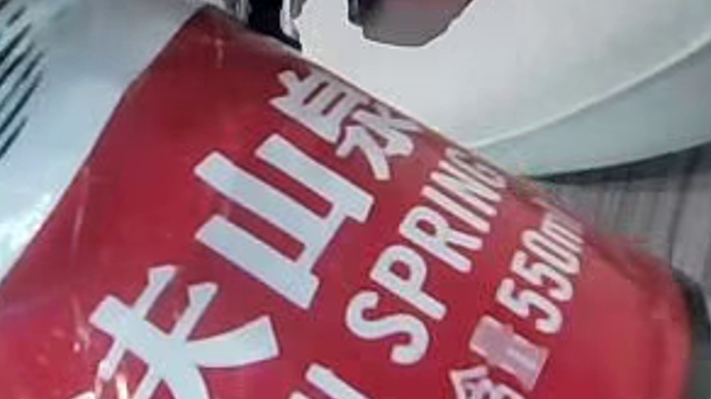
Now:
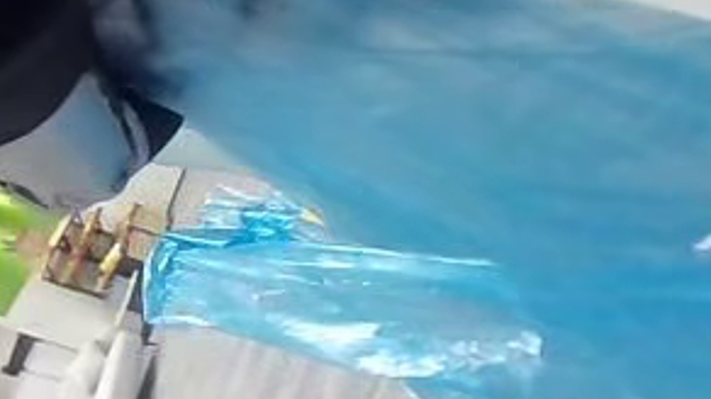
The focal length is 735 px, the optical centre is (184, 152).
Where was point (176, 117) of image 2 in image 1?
moved
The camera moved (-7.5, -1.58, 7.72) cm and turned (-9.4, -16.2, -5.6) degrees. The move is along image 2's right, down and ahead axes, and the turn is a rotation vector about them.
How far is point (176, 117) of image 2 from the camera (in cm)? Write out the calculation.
In image 1: it moved, so can't triangulate
Estimated depth ≈ 9.4 cm
